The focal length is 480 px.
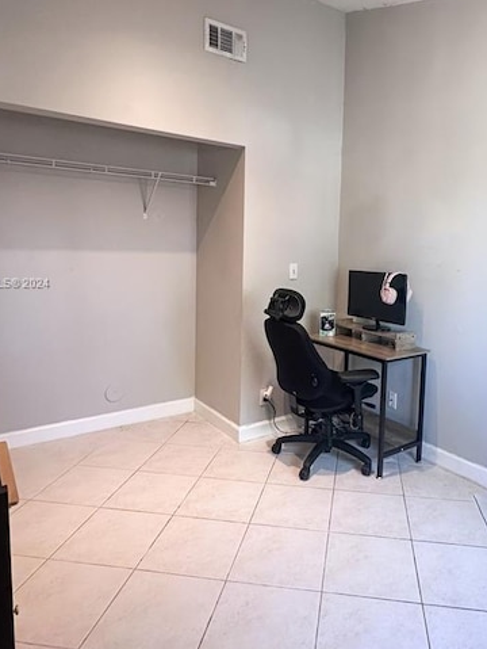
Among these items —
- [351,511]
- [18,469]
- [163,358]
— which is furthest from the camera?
[163,358]

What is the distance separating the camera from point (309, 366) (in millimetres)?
2777

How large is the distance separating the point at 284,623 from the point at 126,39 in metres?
2.79

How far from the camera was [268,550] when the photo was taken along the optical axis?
7.54 ft

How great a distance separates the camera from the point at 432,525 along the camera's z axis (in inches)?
95.5

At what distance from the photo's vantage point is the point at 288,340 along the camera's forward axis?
2.79 metres

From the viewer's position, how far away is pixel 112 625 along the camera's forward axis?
6.37ft

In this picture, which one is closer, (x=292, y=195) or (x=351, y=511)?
(x=351, y=511)

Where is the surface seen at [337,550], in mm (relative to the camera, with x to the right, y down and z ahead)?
(452, 1033, 2275)

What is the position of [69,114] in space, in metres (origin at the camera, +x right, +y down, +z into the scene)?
(-0.85, -1.05, 2.44)

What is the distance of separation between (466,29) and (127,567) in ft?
10.8

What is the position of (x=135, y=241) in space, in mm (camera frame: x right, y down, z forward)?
(-748, -612, 3542)

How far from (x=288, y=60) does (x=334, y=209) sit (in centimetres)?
106

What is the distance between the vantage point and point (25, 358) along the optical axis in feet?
10.8

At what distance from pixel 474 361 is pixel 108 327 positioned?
2.46 metres

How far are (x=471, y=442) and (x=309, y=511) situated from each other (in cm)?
108

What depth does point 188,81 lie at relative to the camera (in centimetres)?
273

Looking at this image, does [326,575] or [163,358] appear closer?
[326,575]

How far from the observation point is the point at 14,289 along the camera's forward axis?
126 inches

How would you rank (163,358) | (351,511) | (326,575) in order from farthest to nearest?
(163,358)
(351,511)
(326,575)

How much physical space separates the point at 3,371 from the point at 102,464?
2.78ft

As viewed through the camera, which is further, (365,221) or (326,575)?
(365,221)

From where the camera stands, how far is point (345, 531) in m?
2.41
